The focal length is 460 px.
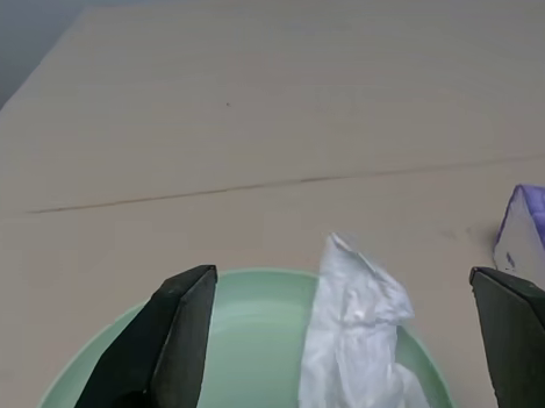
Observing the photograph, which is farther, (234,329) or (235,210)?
(235,210)

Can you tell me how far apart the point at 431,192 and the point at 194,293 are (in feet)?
0.956

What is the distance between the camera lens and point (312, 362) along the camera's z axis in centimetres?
20.9

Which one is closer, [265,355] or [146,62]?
[265,355]

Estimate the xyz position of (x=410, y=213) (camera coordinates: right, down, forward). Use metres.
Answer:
(0.105, 0.007, 0.341)

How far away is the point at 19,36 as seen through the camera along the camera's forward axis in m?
1.134

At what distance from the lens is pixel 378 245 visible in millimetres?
318

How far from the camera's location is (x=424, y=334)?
0.840 ft

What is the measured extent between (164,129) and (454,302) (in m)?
0.353

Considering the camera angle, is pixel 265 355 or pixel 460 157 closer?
pixel 265 355

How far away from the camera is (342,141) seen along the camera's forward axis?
0.435 metres

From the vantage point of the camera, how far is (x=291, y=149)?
1.430 ft

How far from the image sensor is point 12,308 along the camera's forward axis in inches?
12.62

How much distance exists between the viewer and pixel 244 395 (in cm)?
23.6

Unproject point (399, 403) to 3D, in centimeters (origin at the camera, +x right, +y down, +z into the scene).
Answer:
(5.4, 8.5, 18.4)

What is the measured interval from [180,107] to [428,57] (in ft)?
1.001

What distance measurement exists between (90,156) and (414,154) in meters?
0.320
